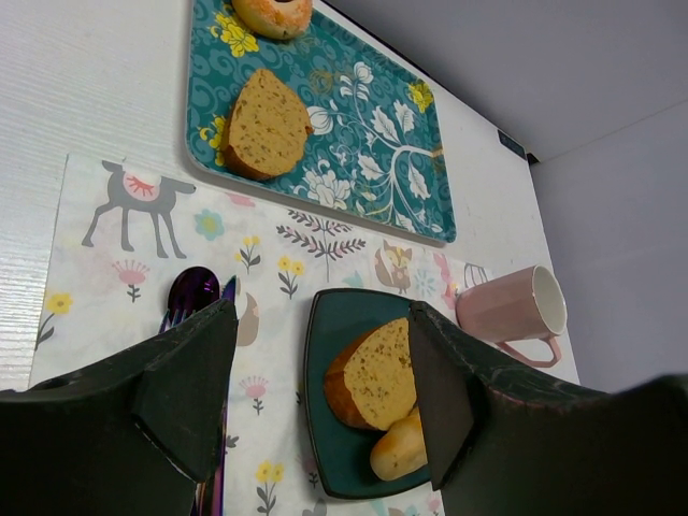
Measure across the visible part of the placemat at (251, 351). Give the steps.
Physical size ≈ 24.2 cm
Edge pixels: (225, 490), (279, 205)
Size in pixels = √((279 − 225)² + (490 − 205)²) = 290 px
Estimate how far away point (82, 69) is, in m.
0.319
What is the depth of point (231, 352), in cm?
14.1
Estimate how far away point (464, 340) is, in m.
0.104
